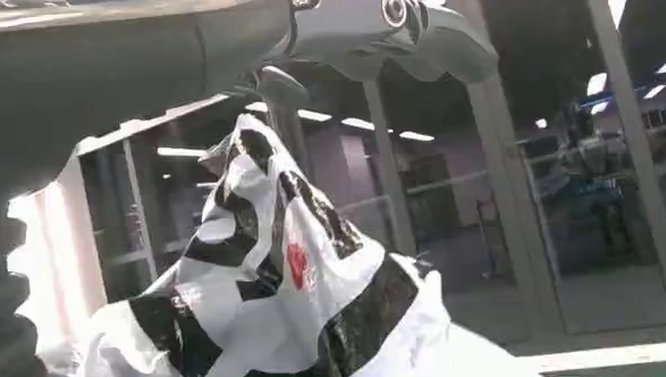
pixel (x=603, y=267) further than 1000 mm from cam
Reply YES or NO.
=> YES
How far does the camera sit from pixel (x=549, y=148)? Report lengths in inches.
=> 111.7 in
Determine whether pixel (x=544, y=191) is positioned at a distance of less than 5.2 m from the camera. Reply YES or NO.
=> YES
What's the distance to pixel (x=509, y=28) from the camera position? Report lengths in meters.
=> 2.904 m
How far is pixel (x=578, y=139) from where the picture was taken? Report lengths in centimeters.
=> 277.5 cm
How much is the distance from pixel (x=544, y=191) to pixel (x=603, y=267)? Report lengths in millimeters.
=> 535 mm
